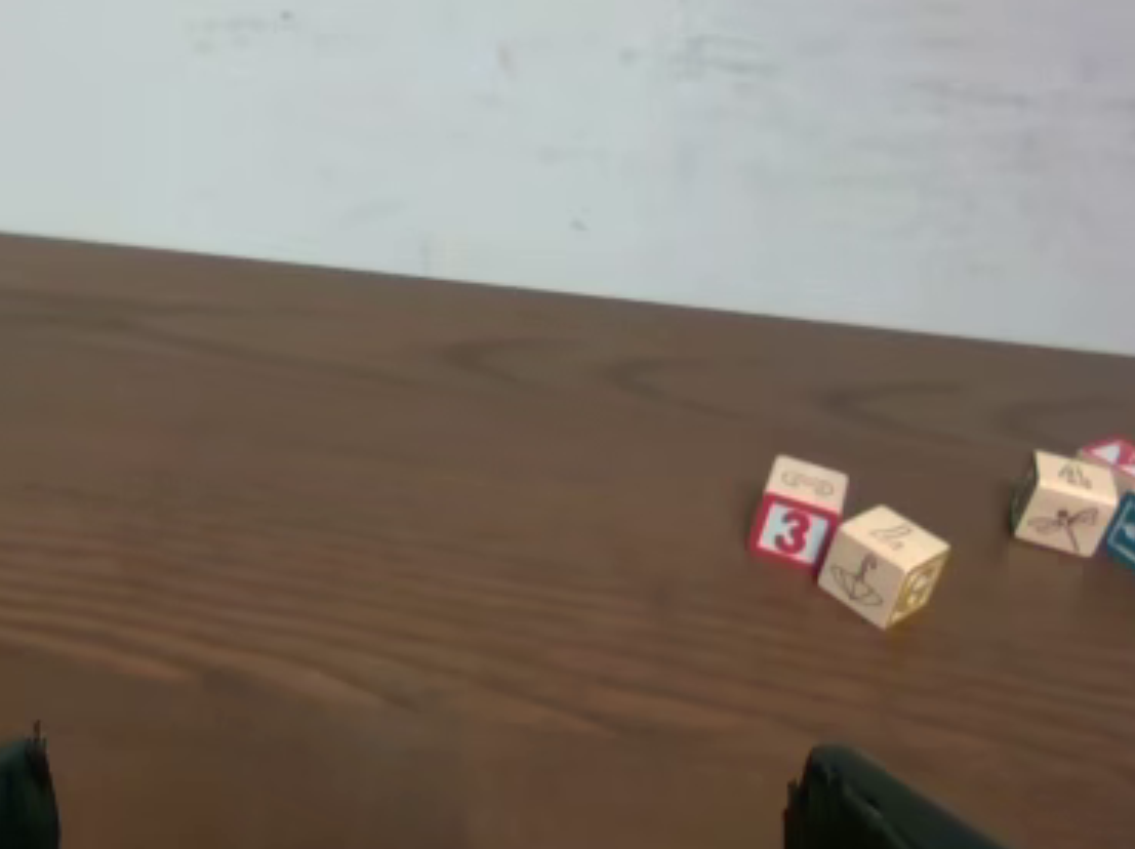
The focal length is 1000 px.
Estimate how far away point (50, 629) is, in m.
0.342
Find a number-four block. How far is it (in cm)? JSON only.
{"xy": [798, 518], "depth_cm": 38.8}
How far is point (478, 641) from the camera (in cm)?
35.2
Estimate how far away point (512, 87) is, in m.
0.552
